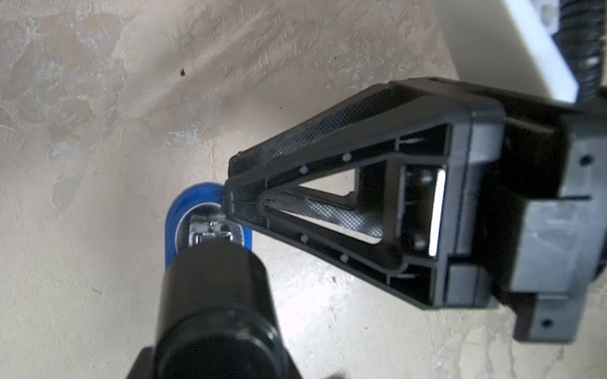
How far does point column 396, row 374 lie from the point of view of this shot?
around 280 mm

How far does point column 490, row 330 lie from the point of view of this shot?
around 308 mm

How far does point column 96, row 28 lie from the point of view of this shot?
around 184 mm

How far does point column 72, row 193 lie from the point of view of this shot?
around 184 mm

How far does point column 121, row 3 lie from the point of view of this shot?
around 189 mm

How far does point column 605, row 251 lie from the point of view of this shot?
around 146 mm

